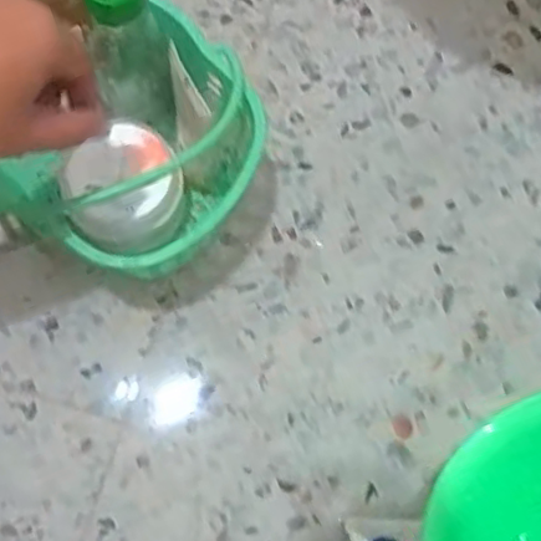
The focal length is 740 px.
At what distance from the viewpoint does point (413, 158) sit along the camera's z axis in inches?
22.29

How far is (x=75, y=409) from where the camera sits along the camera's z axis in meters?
0.507

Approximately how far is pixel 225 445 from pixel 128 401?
73mm

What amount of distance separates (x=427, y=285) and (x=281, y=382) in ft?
0.418

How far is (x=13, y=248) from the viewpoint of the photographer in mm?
526

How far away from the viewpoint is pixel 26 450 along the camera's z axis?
0.499 metres

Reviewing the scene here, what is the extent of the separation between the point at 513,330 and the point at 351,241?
0.426ft

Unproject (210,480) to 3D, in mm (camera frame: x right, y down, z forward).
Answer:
(-41, 141, 500)

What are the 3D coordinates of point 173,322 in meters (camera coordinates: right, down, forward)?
(-0.070, 0.037, 0.524)

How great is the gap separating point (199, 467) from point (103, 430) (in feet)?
0.230

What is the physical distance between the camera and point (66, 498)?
493 millimetres

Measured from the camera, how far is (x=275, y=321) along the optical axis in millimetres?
530

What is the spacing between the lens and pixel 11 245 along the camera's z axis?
526 mm

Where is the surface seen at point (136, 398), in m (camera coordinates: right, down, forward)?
(-0.094, 0.088, 0.509)

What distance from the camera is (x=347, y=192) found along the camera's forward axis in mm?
557

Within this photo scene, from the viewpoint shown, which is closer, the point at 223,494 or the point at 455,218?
the point at 223,494

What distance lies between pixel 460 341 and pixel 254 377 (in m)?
0.149

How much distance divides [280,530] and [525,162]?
32.5 cm

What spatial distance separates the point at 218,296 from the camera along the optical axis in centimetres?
53.1
